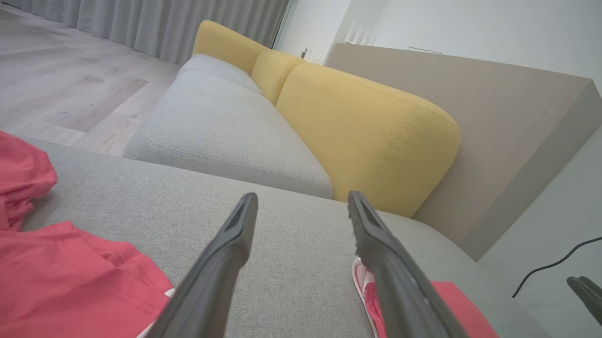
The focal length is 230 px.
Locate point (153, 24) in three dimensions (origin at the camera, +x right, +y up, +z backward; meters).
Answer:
(-1.859, 1.950, -2.784)

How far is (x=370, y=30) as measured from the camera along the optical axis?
175.8cm

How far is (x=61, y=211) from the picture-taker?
0.21 m

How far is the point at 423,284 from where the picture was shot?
0.203 feet

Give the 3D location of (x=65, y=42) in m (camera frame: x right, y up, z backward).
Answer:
(-2.131, 1.248, -1.933)

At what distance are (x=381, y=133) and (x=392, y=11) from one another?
60.49 inches

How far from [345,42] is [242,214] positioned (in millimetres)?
1974

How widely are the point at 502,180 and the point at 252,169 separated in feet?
2.35

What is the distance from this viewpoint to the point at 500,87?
0.70 meters

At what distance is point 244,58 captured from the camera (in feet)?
8.22

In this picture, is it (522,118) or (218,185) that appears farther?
(522,118)

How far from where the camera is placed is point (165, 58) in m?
3.03

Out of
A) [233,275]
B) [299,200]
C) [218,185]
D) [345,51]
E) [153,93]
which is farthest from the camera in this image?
[153,93]

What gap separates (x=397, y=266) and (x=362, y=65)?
5.040 feet

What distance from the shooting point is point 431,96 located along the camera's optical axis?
36.18 inches

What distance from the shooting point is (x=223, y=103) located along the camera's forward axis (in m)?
0.86

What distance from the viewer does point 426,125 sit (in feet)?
2.10

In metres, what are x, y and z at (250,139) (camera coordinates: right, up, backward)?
(-0.145, 0.115, -0.663)

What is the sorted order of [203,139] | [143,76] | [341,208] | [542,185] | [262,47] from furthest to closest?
[262,47] > [143,76] > [542,185] > [203,139] > [341,208]

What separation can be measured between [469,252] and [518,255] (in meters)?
0.17

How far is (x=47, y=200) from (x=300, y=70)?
4.426 ft

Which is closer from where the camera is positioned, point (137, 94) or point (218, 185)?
point (218, 185)
